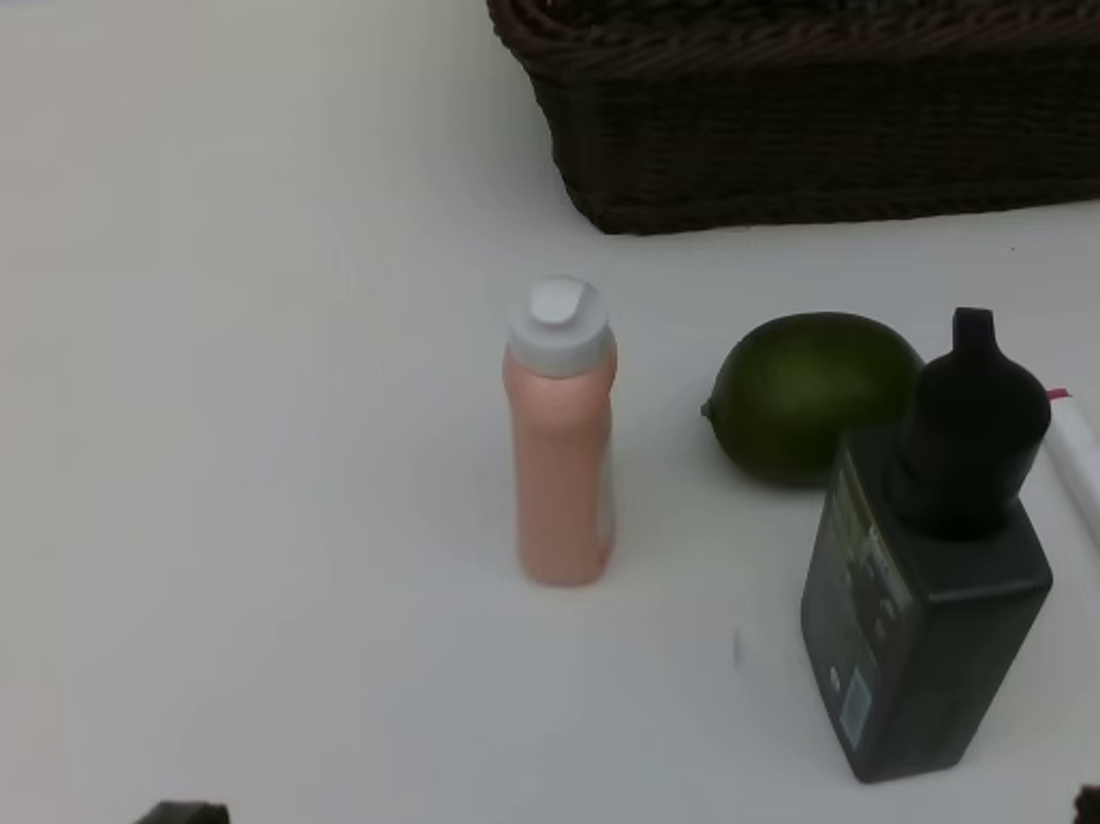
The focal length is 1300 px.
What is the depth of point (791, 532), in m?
0.45
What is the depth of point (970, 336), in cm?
30.0
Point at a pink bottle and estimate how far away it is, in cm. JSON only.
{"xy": [564, 438], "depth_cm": 37.3}
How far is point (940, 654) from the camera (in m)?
0.33
